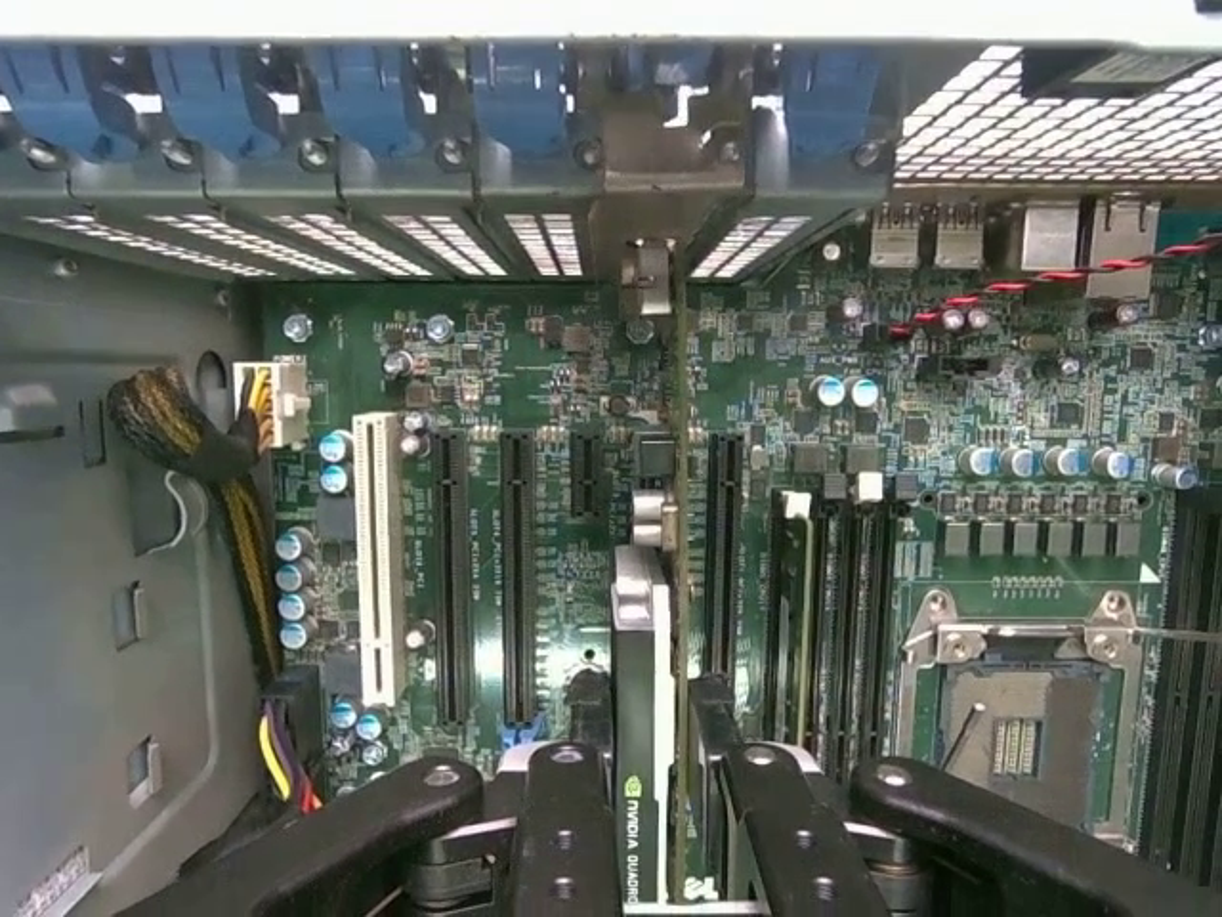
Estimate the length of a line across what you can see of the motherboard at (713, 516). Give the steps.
Physical size ~ 27.7 cm
Edge pixels: (273, 486), (1172, 548)
Size in pixels = sqrt((1172 - 273)**2 + (548 - 486)**2) = 901 px
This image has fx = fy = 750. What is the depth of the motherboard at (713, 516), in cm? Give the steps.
Distance from the camera = focal length * physical size / size in pixels = 750 * 27.7 / 901 = 23.1 cm
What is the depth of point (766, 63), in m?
0.103
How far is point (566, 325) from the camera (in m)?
0.222
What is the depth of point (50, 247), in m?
0.145
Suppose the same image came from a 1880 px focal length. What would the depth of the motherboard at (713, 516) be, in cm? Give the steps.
Distance from the camera = focal length * physical size / size in pixels = 1880 * 27.7 / 901 = 57.8 cm
